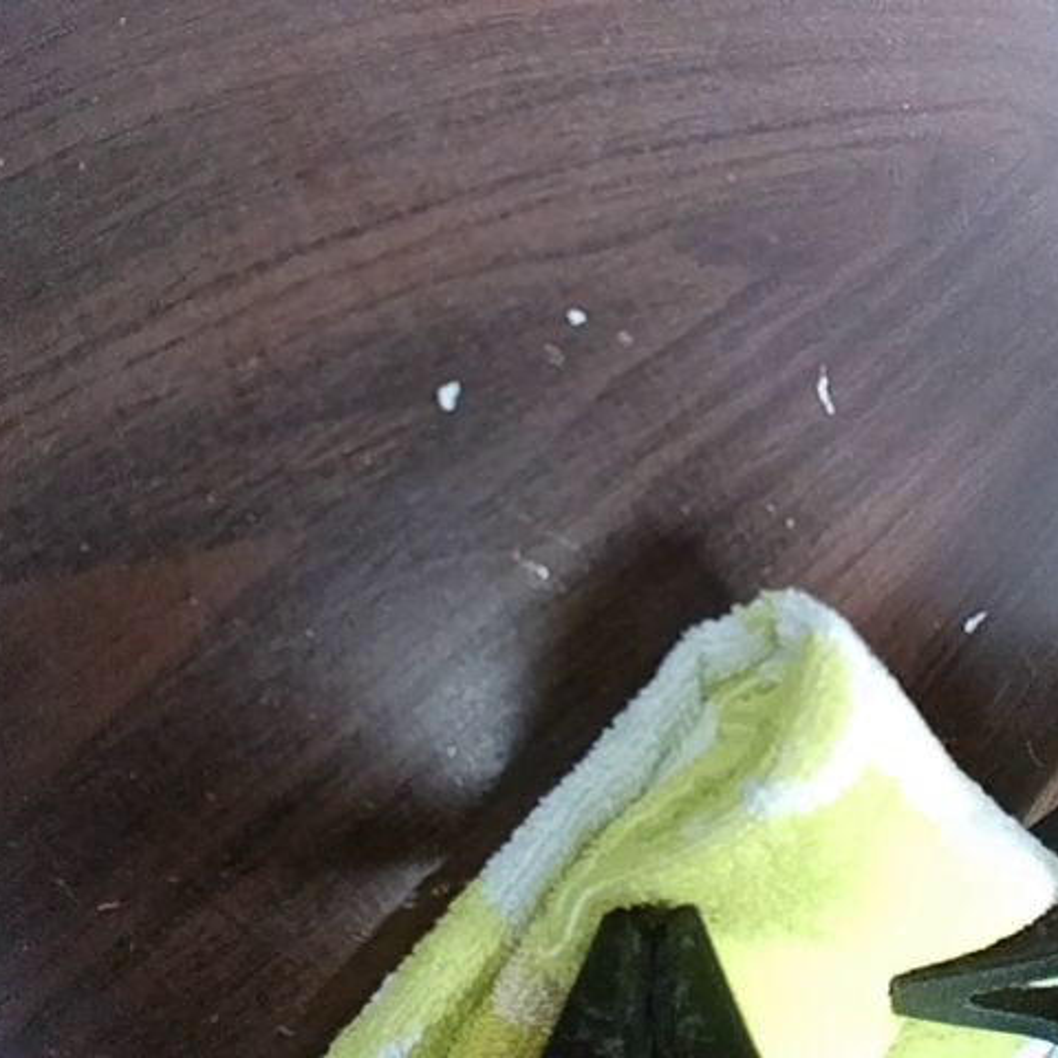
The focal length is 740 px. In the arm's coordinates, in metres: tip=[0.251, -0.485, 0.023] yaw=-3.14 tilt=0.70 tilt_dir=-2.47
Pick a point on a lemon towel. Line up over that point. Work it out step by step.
Lemon towel: at (772, 787)
Where the gripper would land: (596, 895)
Offset right in the image ≈ 0.005 m
Offset up in the image ≈ 0.026 m
Image right, in the arm's axes = (cos(yaw), sin(yaw)) = (cos(-3.14), sin(-3.14)) = (-1.000, -0.002)
Image up, in the arm's axes = (-sin(yaw), cos(yaw)) = (0.002, -1.000)
Move = offset right × image right + offset up × image up = 0.005 × (-1.000, -0.002) + 0.026 × (0.002, -1.000) = (-0.005, -0.026) m
Goal = tip + move = (0.251, -0.485) + (-0.005, -0.026) = (0.246, -0.511) m
Distance to move = √((-0.005)² + (-0.026)²) = 0.026 m
Lined up before the move (within 0.02 m)? 0.026 ≥ 0.02, so no
